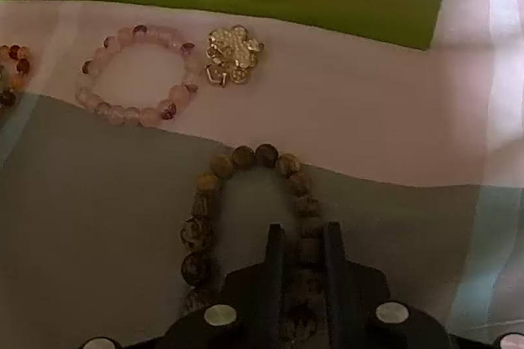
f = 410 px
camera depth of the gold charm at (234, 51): 15.3 cm.
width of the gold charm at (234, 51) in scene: 2.1 cm.
